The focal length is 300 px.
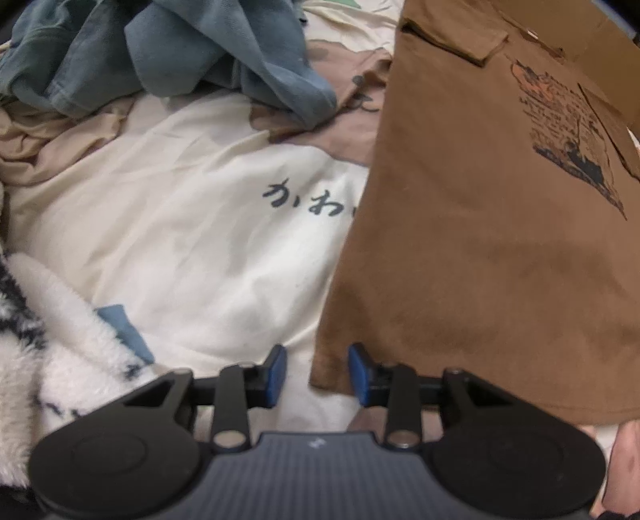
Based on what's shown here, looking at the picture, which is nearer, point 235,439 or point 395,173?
point 235,439

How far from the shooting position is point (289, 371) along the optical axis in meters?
0.152

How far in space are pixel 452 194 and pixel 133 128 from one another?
0.823ft

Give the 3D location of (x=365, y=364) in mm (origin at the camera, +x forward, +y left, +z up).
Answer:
(110, -18, -32)

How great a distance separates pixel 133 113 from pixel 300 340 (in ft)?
0.742

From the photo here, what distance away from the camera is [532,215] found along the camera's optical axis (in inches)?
7.57

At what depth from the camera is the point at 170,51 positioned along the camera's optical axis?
0.136 meters

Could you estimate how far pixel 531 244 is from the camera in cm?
18.5

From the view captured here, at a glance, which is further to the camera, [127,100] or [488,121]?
[488,121]

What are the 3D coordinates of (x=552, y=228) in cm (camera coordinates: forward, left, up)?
(19.1, -20.2, 4.5)

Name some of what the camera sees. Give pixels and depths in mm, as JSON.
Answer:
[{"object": "brown shirt", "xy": [480, 239], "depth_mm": 182}]

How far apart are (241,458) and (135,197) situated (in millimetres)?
172

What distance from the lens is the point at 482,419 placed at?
6.0 cm

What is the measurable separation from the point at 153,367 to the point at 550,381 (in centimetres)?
26.6

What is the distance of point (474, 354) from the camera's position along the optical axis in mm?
163

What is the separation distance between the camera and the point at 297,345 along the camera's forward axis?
0.515ft

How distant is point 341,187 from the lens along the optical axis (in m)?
0.182

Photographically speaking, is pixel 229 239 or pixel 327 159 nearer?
pixel 229 239
